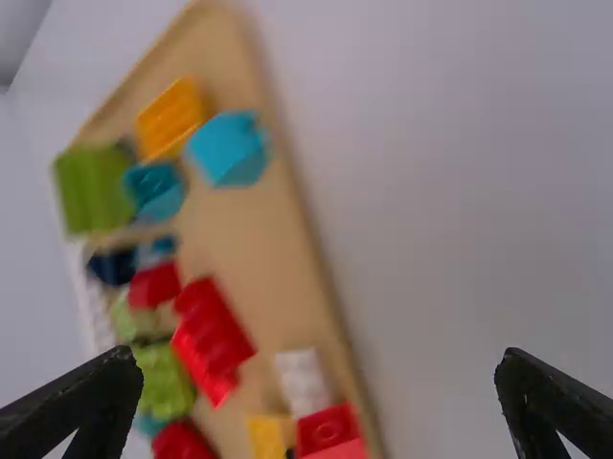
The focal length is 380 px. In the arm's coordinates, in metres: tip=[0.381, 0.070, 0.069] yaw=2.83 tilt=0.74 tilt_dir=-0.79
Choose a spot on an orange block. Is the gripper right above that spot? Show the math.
Orange block: at (170, 117)
Spot straight below the gripper: (448, 287)
Gap right in the picture ~ -0.159 m
Gap up in the picture ~ 0.086 m
Picture right, in the arm's axes = (cos(yaw), sin(yaw)) = (cos(2.83), sin(2.83)) = (-0.952, 0.307)
Picture up, in the arm's axes = (-sin(yaw), cos(yaw)) = (-0.307, -0.952)
Move = gap right * picture right + gap up * picture up = -0.159 * (-0.952, 0.307) + 0.086 * (-0.307, -0.952) = (0.125, -0.131) m
Target = tip + move = (0.381, 0.070) + (0.125, -0.131) = (0.506, -0.061) m
Length of the move = sqrt(0.125**2 + (-0.131)**2) = 0.181 m
Lined up (within 0.02 m)? 0.181 >= 0.02, so no
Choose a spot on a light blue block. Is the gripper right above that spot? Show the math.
Light blue block: at (231, 149)
Spot straight below the gripper: (448, 287)
Gap right in the picture ~ -0.106 m
Gap up in the picture ~ 0.064 m
Picture right, in the arm's axes = (cos(yaw), sin(yaw)) = (cos(2.83), sin(2.83)) = (-0.952, 0.307)
Picture up, in the arm's axes = (-sin(yaw), cos(yaw)) = (-0.307, -0.952)
Move = gap right * picture right + gap up * picture up = -0.106 * (-0.952, 0.307) + 0.064 * (-0.307, -0.952) = (0.081, -0.093) m
Target = tip + move = (0.381, 0.070) + (0.081, -0.093) = (0.462, -0.023) m
Length of the move = sqrt(0.081**2 + (-0.093)**2) = 0.123 m
Lined up (within 0.02 m)? 0.123 >= 0.02, so no
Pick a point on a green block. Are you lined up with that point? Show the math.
Green block: at (94, 187)
Spot straight below the gripper: (448, 287)
Gap right in the picture ~ -0.222 m
Gap up in the picture ~ 0.044 m
Picture right, in the arm's axes = (cos(yaw), sin(yaw)) = (cos(2.83), sin(2.83)) = (-0.952, 0.307)
Picture up, in the arm's axes = (-sin(yaw), cos(yaw)) = (-0.307, -0.952)
Move = gap right * picture right + gap up * picture up = -0.222 * (-0.952, 0.307) + 0.044 * (-0.307, -0.952) = (0.198, -0.110) m
Target = tip + move = (0.381, 0.070) + (0.198, -0.110) = (0.579, -0.040) m
Length of the move = sqrt(0.198**2 + (-0.110)**2) = 0.227 m
Lined up (within 0.02 m)? 0.227 >= 0.02, so no
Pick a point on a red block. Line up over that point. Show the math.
Red block: at (212, 330)
Spot straight below the gripper: (448, 287)
Gap right in the picture ~ -0.145 m
Gap up in the picture ~ -0.050 m
Picture right, in the arm's axes = (cos(yaw), sin(yaw)) = (cos(2.83), sin(2.83)) = (-0.952, 0.307)
Picture up, in the arm's axes = (-sin(yaw), cos(yaw)) = (-0.307, -0.952)
Move = gap right * picture right + gap up * picture up = -0.145 * (-0.952, 0.307) + (-0.050) * (-0.307, -0.952) = (0.153, 0.003) m
Target = tip + move = (0.381, 0.070) + (0.153, 0.003) = (0.534, 0.073) m
Length of the move = sqrt(0.153**2 + 0.003**2) = 0.153 m
Lined up already (within 0.02 m)? 0.153 >= 0.02, so no
